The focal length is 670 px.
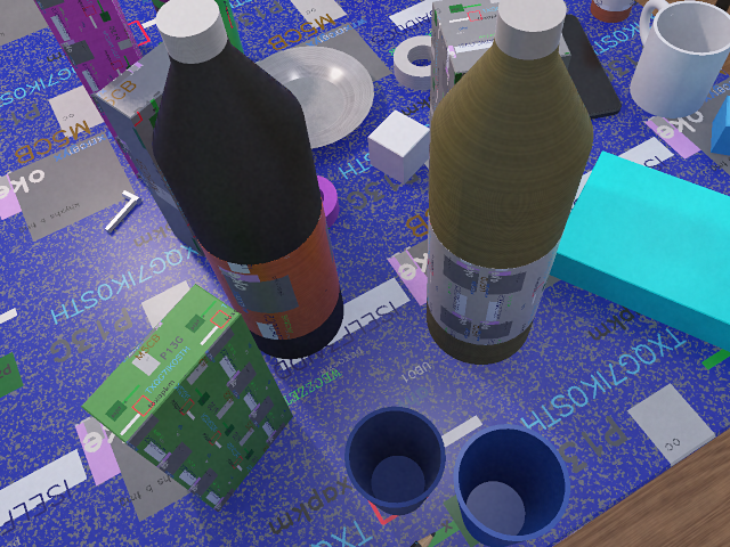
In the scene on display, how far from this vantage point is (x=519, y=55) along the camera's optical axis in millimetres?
306

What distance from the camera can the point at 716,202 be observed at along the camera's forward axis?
0.565 meters

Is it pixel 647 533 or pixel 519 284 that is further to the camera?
pixel 647 533

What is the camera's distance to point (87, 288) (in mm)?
610

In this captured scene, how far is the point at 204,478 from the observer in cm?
44.9

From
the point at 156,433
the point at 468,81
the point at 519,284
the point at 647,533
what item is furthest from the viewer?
the point at 647,533

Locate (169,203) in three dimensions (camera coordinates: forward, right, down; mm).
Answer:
(557, -162, -58)

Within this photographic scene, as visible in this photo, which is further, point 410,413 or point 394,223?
point 394,223

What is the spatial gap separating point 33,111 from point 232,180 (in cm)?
48.7

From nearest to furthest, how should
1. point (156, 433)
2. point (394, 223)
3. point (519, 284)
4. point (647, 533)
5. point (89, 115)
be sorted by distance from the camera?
point (156, 433) → point (519, 284) → point (394, 223) → point (89, 115) → point (647, 533)

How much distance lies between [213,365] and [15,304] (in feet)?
1.061

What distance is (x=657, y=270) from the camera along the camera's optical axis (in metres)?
0.537

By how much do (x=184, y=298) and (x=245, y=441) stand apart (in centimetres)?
14.2

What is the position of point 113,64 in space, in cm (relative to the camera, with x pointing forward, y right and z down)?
(55.7, -20.9, -17.4)

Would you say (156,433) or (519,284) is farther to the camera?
(519,284)

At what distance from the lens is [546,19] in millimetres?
296

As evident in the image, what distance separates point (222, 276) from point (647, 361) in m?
0.341

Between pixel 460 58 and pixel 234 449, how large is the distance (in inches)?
11.87

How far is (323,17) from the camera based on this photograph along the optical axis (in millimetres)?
772

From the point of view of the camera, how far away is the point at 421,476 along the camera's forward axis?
50.2cm

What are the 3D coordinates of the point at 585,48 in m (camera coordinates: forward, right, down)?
(0.707, 0.233, -0.237)

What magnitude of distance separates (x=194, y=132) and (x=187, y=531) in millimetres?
308

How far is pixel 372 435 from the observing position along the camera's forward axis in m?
0.469
